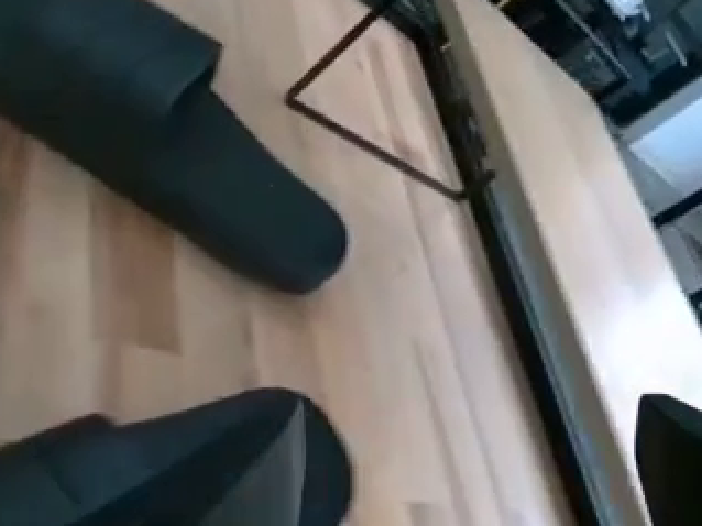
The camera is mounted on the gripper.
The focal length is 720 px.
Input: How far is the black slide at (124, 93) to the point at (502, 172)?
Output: 18.1 centimetres
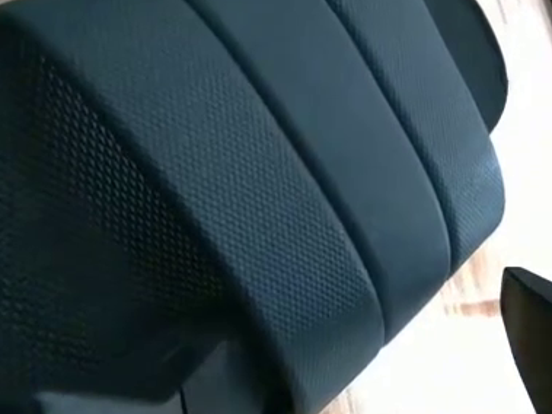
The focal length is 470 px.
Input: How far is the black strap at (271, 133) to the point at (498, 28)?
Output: 29.9 centimetres
